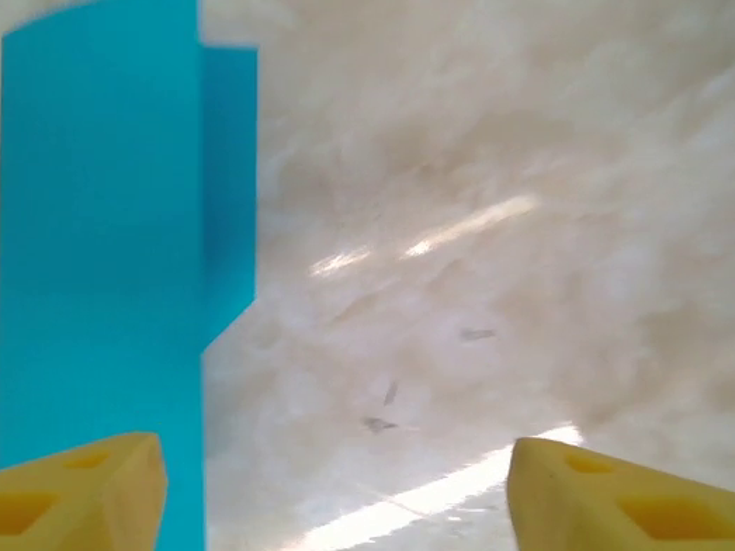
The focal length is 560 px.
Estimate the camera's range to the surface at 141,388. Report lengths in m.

About 0.199 m.

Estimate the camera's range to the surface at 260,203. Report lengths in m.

About 0.208 m.

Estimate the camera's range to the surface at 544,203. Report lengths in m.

About 0.228 m.

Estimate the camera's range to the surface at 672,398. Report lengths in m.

About 0.239 m.

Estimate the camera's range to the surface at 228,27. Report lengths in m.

About 0.205 m.

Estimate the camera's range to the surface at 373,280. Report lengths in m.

About 0.216 m.

